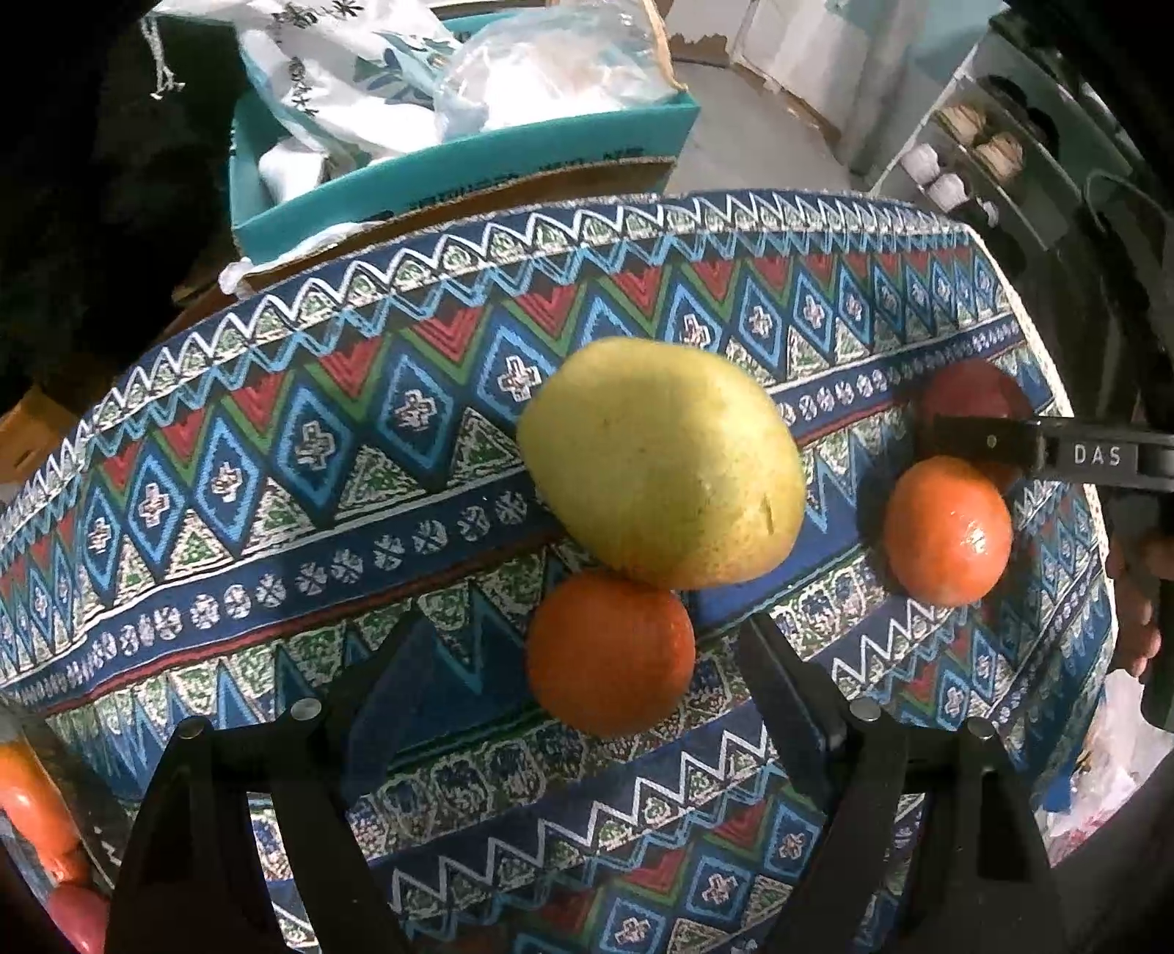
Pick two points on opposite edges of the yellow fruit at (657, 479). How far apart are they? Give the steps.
Real span ≈ 5.6 cm
Edge pixels: (594, 553), (747, 376)
Span in pixels = √((747 − 594)² + (553 − 376)²) = 234 px
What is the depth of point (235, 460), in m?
0.12
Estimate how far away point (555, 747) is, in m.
0.13
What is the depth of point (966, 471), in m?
0.13
